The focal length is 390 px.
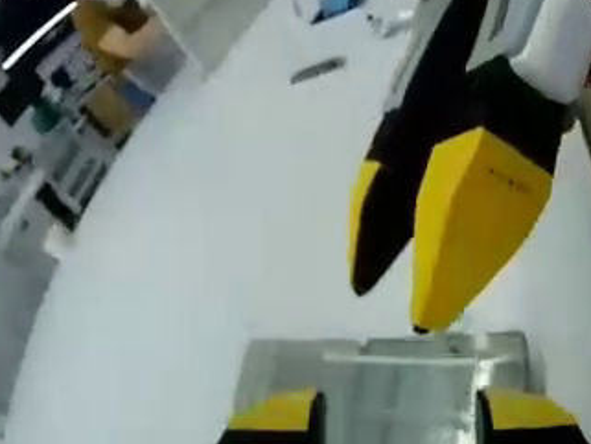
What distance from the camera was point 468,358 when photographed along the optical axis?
222 millimetres

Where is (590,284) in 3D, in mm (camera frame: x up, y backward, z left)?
(-49, -233, -220)

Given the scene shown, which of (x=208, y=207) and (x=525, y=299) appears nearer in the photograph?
(x=525, y=299)

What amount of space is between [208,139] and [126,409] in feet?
1.743

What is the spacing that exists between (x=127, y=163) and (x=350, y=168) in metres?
0.817

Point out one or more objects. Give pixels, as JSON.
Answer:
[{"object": "clear compartment box", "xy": [405, 430]}]

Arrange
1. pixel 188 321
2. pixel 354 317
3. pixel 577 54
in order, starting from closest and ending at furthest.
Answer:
1. pixel 577 54
2. pixel 354 317
3. pixel 188 321

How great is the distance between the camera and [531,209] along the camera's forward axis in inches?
3.17

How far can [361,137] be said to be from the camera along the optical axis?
1.632 feet

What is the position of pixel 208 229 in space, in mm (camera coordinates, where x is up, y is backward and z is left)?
(-10, -570, 129)

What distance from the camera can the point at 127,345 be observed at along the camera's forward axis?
530 mm

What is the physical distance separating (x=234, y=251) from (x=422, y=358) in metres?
0.309

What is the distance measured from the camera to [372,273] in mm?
153

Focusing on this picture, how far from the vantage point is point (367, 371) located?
0.265 m

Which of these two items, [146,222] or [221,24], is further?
[221,24]

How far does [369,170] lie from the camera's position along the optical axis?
152mm

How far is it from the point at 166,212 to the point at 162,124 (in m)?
0.489

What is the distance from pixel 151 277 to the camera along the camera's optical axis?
593 millimetres
